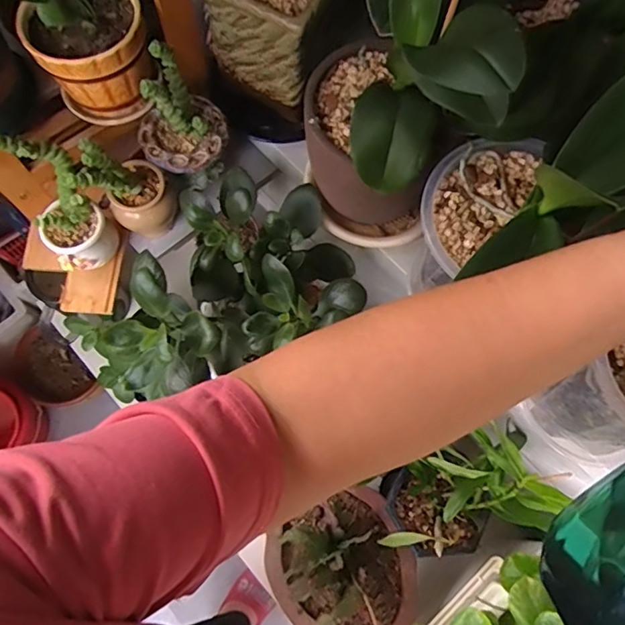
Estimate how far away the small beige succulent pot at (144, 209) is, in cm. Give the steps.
Opposite edges: (142, 159), (142, 236)
True size ≈ 8.5 cm
Size in pixels = 236 - 159 = 77 px
Focal length ≈ 520 px
Distance from the camera = focal length · true size / size in pixels = 520 · 8.5 / 77 = 57.4 cm
